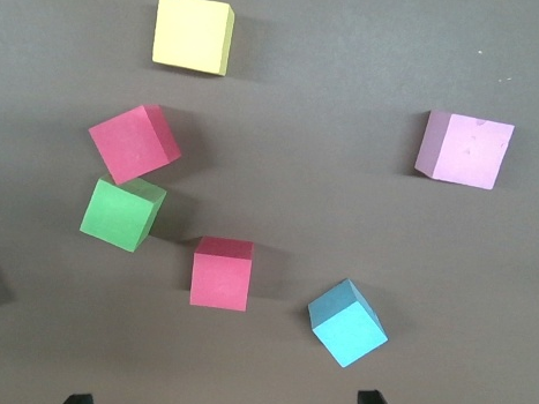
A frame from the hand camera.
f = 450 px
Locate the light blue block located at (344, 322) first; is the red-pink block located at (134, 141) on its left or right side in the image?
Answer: Left.
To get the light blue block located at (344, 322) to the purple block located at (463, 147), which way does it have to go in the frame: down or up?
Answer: Up.
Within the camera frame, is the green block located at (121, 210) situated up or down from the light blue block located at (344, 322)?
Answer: Up.
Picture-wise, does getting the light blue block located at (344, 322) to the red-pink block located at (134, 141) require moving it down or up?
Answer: Up.
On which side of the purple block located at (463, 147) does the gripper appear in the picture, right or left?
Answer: Left.
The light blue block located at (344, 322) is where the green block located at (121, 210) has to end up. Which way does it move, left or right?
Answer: Right.
